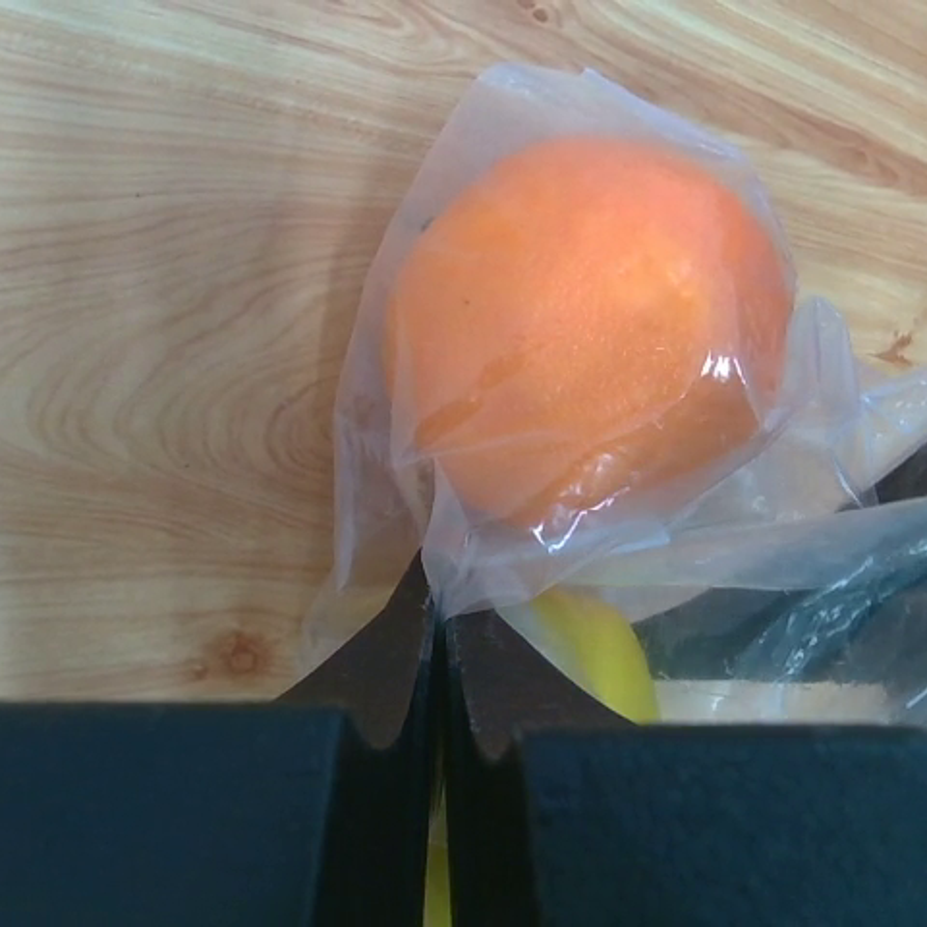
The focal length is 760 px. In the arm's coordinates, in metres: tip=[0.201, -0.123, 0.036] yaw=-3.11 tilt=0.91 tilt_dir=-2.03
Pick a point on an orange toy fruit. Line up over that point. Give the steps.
Orange toy fruit: at (589, 313)
Where the gripper would land: (389, 553)
Gap right in the picture ≈ 0.023 m
Gap up in the picture ≈ 0.050 m
Picture right, in the arm's axes = (cos(yaw), sin(yaw)) = (cos(-3.11), sin(-3.11)) = (-1.000, -0.032)
Picture up, in the arm's axes = (-sin(yaw), cos(yaw)) = (0.032, -1.000)
Move = gap right × picture right + gap up × picture up = 0.023 × (-1.000, -0.032) + 0.050 × (0.032, -1.000) = (-0.021, -0.051) m
Goal = tip + move = (0.201, -0.123) + (-0.021, -0.051) = (0.180, -0.174) m
Distance to move = √((-0.021)² + (-0.051)²) = 0.055 m
Lined up before the move (within 0.02 m)? 0.055 ≥ 0.02, so no
